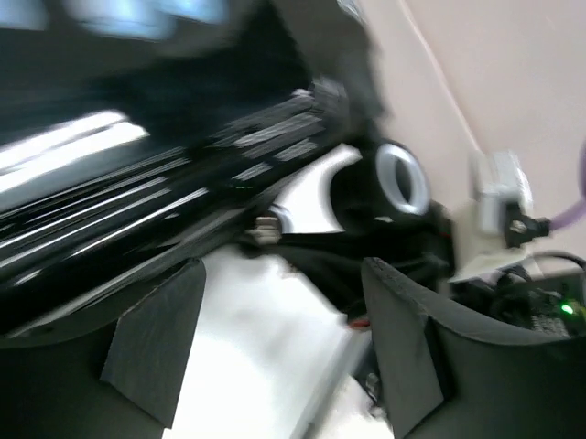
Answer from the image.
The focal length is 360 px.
Between the spot at pixel (x=272, y=416) and the spot at pixel (x=452, y=143), the one closer to the camera is the spot at pixel (x=272, y=416).
Between the spot at pixel (x=450, y=192) and the spot at pixel (x=252, y=389), the one closer to the camera is the spot at pixel (x=252, y=389).
Between the spot at pixel (x=390, y=161) and the spot at pixel (x=480, y=101), the one closer to the camera is the spot at pixel (x=390, y=161).
Straight-line distance, the spot at pixel (x=390, y=161) to the spot at pixel (x=452, y=143): 435 mm.
The spot at pixel (x=551, y=41) lies at roughly 479 mm from the camera.
